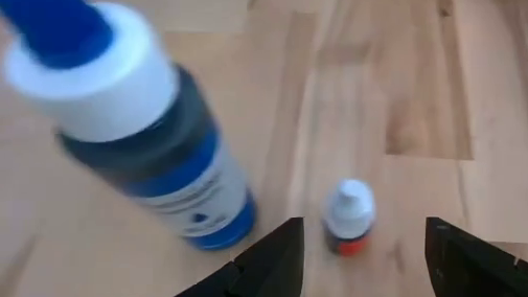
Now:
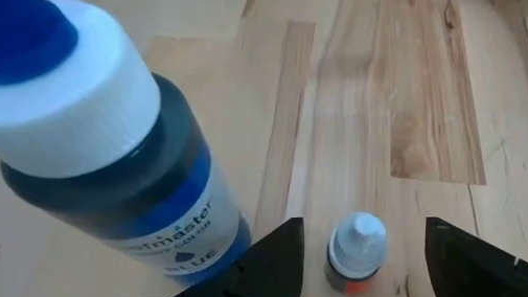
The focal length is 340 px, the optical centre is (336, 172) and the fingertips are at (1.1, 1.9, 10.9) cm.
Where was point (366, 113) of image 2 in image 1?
[363, 97]
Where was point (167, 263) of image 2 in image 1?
[184, 223]
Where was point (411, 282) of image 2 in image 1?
[401, 246]
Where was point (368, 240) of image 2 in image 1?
[358, 201]
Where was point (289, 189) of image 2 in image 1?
[291, 164]
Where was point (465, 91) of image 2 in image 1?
[458, 77]
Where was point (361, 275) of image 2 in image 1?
[353, 235]
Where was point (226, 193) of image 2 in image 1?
[235, 164]
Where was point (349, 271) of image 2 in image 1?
[343, 232]
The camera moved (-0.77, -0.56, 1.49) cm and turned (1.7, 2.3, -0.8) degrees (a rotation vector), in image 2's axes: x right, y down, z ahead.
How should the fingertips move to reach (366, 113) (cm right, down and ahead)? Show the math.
Match in image 1: (363, 97)
Lens distortion: small
Corrected for the turn = (363, 97) rotated by (-1.7, -2.3, 0.8) degrees = (350, 108)
Disparity in x = 350 - 366 = -16 px
Pixels from centre = 350 - 336 = 14 px
Depth = (focal length * move right - pixels from centre * move ahead) / disparity = (340 * (-0.77) - 14 * 1.49) / (-16) = (-261.8 - 20.86) / (-16) = -282.66 / (-16) = 17.7 cm
Right of the camera = (x - centre x) * depth / focal length = (366 - 336) * 17.7 / 340 = 1.6 cm
Down from the camera = (y - centre y) * depth / focal length = (113 - 172) * 17.7 / 340 = -3.1 cm
Offset = (right, down, depth) - fingertips = (1.6, -3.1, 17.7) - (1.1, 1.9, 10.9) = (0.5, -5.0, 6.8) cm
Between the fingers? no
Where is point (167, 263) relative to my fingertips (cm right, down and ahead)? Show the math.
Match in image 1: (184, 223)
Lens distortion: small
Corrected for the turn = (184, 223) rotated by (-1.7, -2.3, 0.8) degrees = (166, 232)
Disparity in y = 232 - 263 = -31 px
Pixels from centre = 232 - 172 = 60 px
Depth = (focal length * move down - pixels from centre * move ahead) / disparity = (340 * (-0.56) - 60 * 1.49) / (-31) = (-190.4 - 89.4) / (-31) = -279.8 / (-31) = 9.0 cm
Right of the camera = (x - centre x) * depth / focal length = (167 - 336) * 9.0 / 340 = -4.5 cm
Down from the camera = (y - centre y) * depth / focal length = (263 - 172) * 9.0 / 340 = 2.4 cm
Offset = (right, down, depth) - fingertips = (-4.5, 2.4, 9.0) - (1.1, 1.9, 10.9) = (-5.6, 0.5, -1.9) cm
Between the fingers? no
